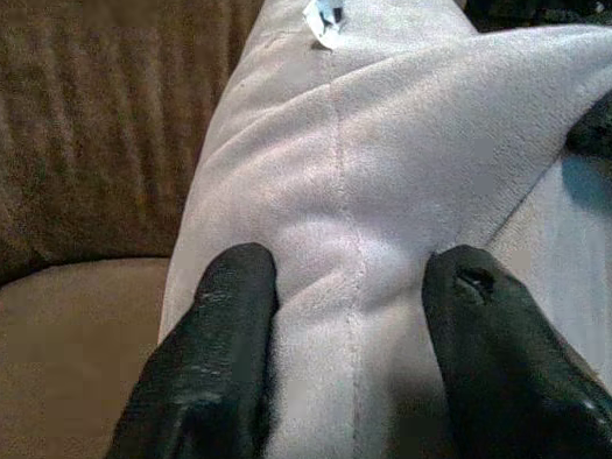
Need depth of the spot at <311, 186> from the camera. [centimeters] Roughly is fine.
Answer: 11 centimeters
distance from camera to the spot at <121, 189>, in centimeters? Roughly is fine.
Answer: 54 centimeters
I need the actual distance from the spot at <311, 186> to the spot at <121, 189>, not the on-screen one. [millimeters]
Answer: 479 millimeters
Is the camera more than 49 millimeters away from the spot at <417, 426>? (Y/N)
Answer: Y
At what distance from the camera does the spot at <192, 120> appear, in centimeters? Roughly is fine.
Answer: 51 centimeters
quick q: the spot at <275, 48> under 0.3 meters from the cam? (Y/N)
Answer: Y
